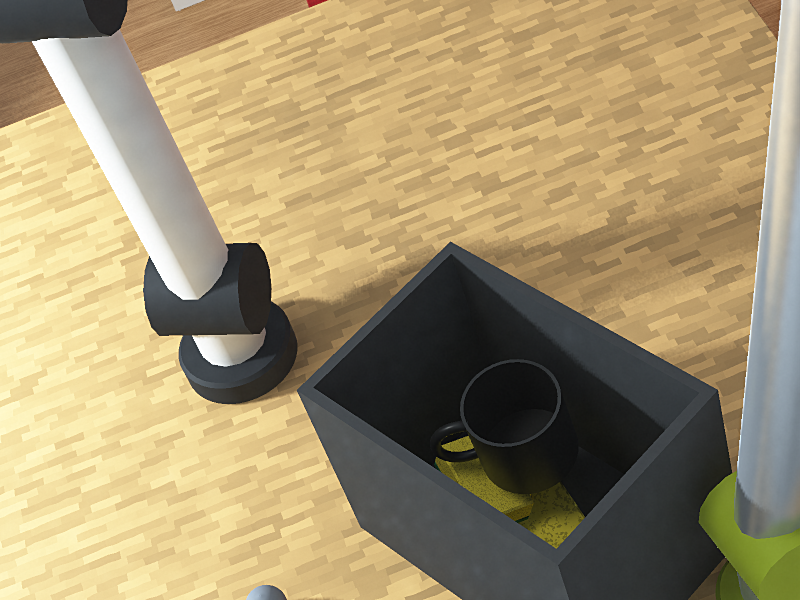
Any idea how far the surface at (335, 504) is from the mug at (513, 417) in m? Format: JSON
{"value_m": 0.21}

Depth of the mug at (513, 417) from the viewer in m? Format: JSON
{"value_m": 1.63}

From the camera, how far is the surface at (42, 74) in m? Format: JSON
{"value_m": 3.32}

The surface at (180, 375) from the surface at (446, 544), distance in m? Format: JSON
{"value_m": 0.46}

